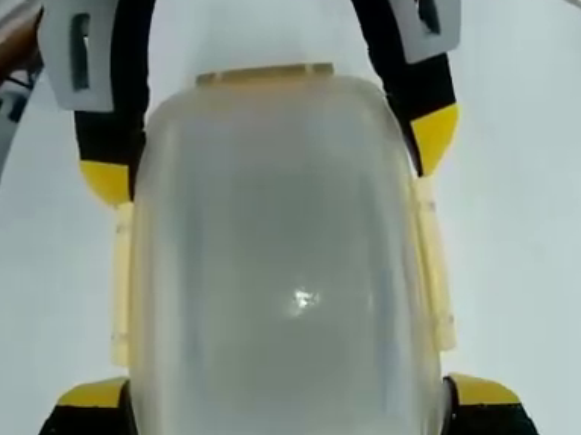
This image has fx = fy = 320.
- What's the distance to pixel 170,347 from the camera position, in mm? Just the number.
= 132
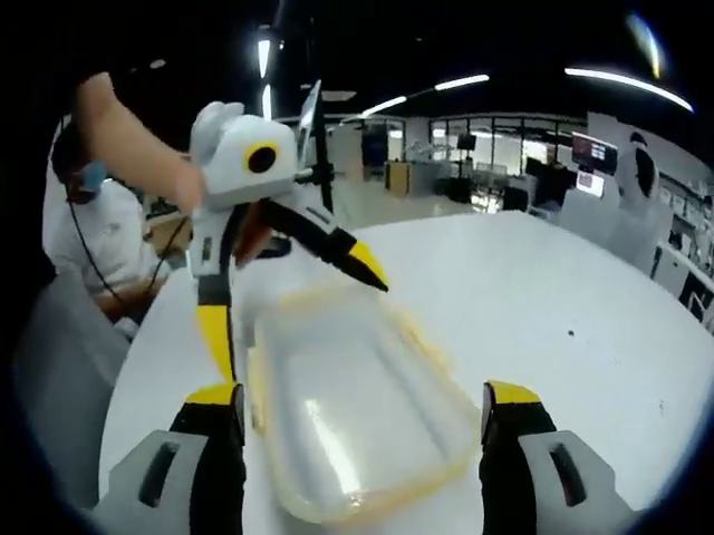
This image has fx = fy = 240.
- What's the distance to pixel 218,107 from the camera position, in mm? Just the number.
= 123
